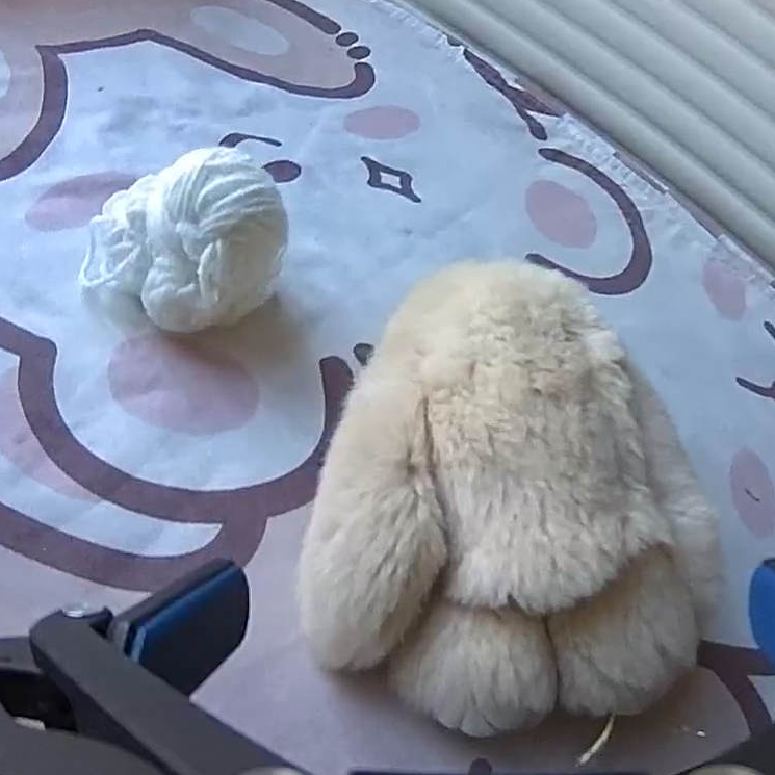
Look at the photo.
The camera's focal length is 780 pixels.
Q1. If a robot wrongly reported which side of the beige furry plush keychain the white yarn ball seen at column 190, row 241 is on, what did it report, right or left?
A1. Right.

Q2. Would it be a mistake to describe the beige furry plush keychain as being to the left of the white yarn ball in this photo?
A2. Yes.

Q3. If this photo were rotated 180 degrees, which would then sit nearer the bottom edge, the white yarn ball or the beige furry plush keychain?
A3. The white yarn ball.

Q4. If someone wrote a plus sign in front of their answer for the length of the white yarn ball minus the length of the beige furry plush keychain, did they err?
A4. Yes.

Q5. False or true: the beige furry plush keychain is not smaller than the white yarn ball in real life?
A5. True.

